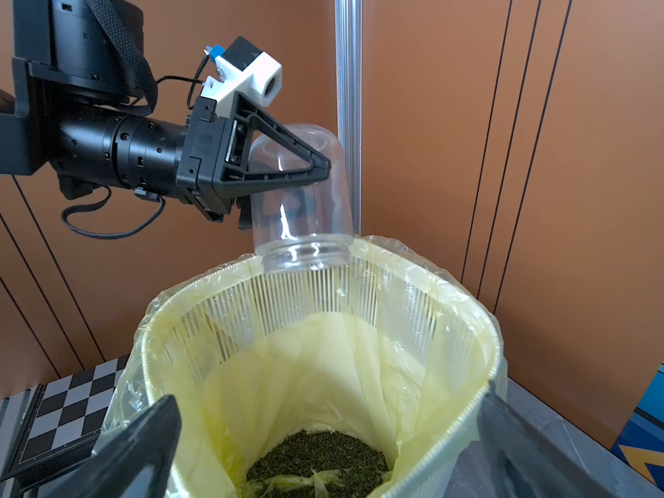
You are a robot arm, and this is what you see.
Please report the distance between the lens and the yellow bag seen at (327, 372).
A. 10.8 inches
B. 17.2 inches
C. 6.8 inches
B.

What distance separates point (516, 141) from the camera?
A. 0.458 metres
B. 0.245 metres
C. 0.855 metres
A.

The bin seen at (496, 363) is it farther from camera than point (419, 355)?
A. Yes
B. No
B.

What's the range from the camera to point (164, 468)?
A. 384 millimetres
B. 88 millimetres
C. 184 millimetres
B.

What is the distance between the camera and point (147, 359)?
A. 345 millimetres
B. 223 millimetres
B.

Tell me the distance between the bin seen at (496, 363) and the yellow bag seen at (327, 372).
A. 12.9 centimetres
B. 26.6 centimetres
B.

